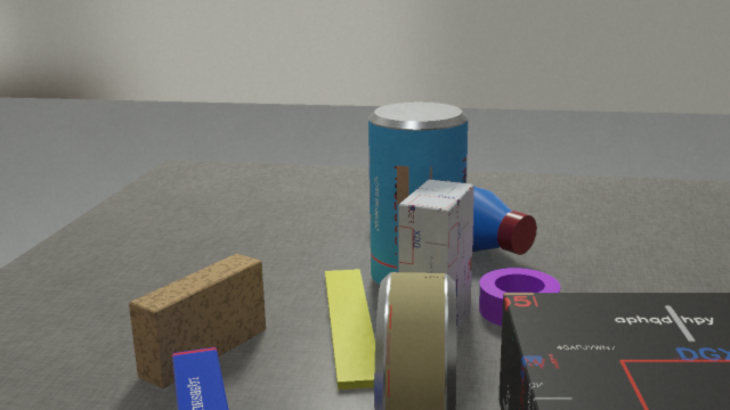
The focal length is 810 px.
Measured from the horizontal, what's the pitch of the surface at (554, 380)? 0 deg
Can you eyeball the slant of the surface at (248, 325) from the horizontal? 90 deg
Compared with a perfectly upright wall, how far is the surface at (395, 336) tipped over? 46 deg
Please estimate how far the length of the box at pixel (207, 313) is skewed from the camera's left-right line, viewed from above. 54 deg
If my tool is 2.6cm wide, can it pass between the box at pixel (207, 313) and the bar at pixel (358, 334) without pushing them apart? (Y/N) Y
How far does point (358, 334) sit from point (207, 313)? 9.2cm
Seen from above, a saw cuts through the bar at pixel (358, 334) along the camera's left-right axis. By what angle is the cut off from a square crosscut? 5 deg
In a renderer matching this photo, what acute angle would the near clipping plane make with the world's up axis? 19 deg
